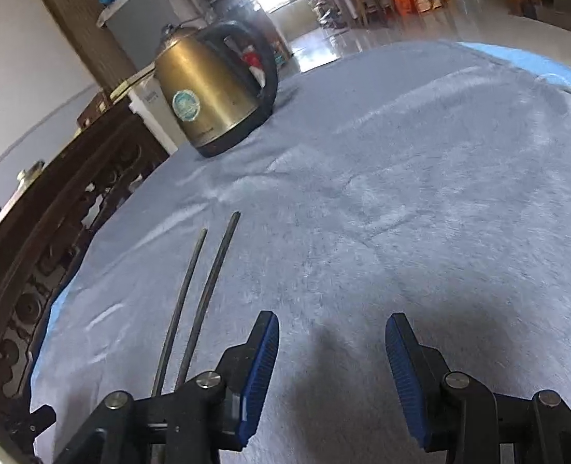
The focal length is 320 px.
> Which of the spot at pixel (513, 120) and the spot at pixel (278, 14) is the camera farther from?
The spot at pixel (278, 14)
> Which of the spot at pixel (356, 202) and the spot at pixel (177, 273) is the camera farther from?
The spot at pixel (177, 273)
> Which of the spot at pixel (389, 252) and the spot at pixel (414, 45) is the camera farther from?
The spot at pixel (414, 45)
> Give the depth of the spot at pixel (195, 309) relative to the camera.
Approximately 0.260 m
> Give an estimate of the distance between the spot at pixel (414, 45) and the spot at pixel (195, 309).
Approximately 0.495 m
